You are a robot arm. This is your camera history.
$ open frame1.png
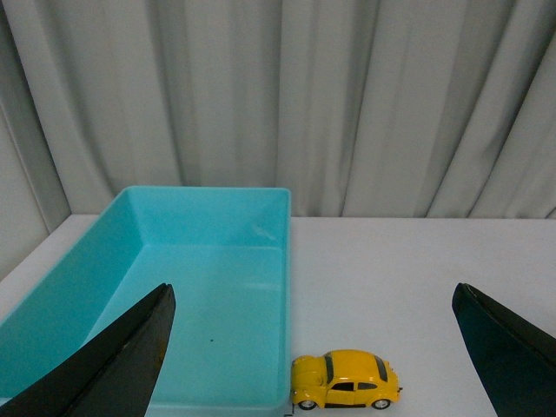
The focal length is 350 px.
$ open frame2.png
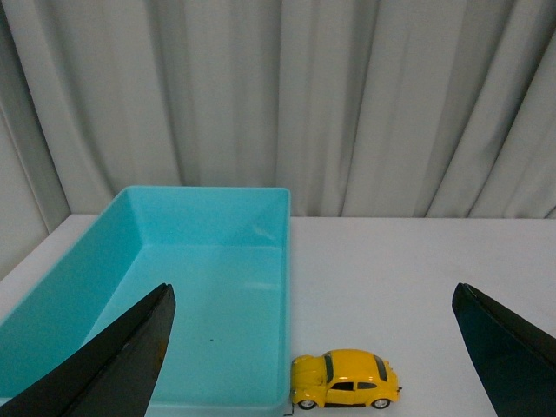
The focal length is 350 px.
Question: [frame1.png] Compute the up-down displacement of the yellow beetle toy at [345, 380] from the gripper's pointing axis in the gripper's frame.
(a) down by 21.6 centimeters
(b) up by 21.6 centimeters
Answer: a

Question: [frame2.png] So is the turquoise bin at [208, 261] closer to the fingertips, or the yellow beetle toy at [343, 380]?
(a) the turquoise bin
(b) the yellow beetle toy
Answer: b

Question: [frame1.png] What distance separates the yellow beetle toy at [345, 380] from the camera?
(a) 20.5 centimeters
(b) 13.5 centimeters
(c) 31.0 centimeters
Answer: c

